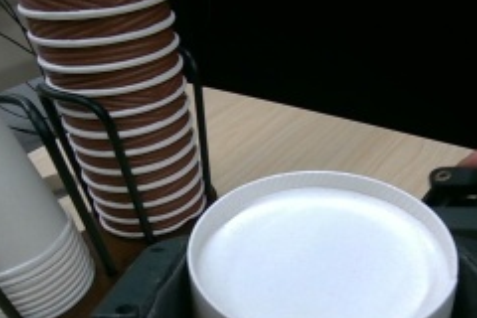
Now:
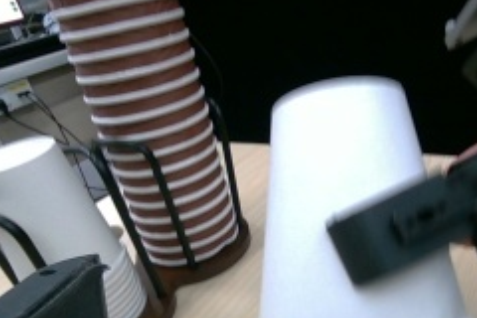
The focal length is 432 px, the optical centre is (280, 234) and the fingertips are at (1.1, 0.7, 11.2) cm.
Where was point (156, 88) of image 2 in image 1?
[118, 35]
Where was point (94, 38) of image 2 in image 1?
out of view
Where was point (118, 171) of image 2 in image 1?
[69, 128]
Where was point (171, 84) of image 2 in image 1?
[138, 32]
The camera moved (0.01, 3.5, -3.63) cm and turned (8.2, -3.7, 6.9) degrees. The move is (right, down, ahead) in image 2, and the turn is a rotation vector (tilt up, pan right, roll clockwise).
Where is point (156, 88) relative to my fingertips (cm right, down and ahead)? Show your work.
Match in image 1: (118, 35)
Lens distortion: small
With the camera's turn undone = (118, 35) rotated by (-8.2, 3.7, -6.9) degrees = (139, 126)
Parallax in y = 126 - 88 = 38 px
Pixels from centre = 126 - 234 = -108 px
Depth = (focal length · move down - pixels from centre · move ahead) / parallax = (432 · 3.5 - (-108) · (-3.63)) / 38 = (1512 - 392.04) / 38 = 1119.96 / 38 = 29.5 cm
Right of the camera = (x - centre x) · depth / focal length = (156 - 280) · 29.5 / 432 = -8.5 cm
Down from the camera = (y - centre y) · depth / focal length = (88 - 234) · 29.5 / 432 = -10.0 cm
From the fingertips = (right, down, depth) - fingertips = (-8.5, -10.0, 29.5) - (1.1, 0.7, 11.2) = (-9.6, -10.7, 18.3) cm
Between the fingers? no
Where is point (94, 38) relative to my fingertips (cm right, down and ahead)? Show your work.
Match in image 1: out of view, so can't triangulate
Depth ≈ 27.3 cm
Right of the camera ≈ -11.9 cm
Down from the camera ≈ -12.5 cm
From the fingertips = (right, down, depth) - fingertips = (-11.9, -12.5, 27.3) - (1.1, 0.7, 11.2) = (-13.0, -13.2, 16.1) cm
Between the fingers? no
